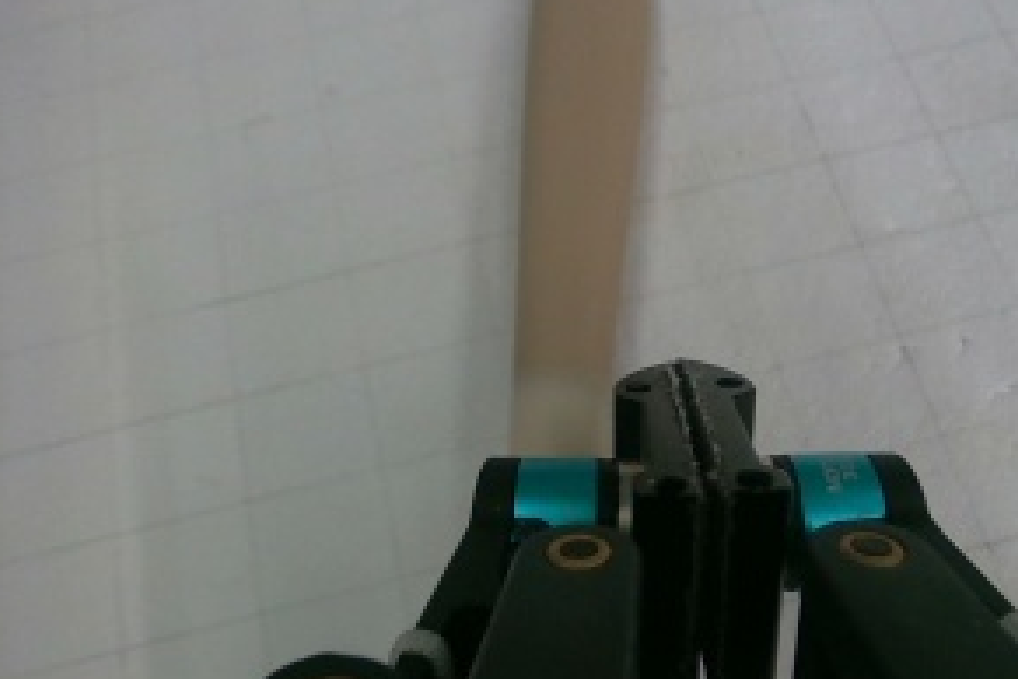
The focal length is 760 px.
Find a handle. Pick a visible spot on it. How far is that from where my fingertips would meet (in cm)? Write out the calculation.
Where the fingertips would meet: at (658, 459), depth ~ 11.2 cm
Handle: at (585, 176), depth ~ 14.9 cm
Forward = object depth - fingertip depth = 14.9 - 11.2 = 3.7 cm
Right of the fingertips ~ -1.1 cm
Down from the fingertips ~ -5.3 cm
Straight-line distance = sqrt(forward**2 + right**2 + down**2) = sqrt(3.7**2 + (-1.1)**2 + (-5.3)**2) = 6.6 cm
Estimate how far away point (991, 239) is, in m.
0.143
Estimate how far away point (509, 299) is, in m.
0.142
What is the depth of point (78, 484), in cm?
13.3
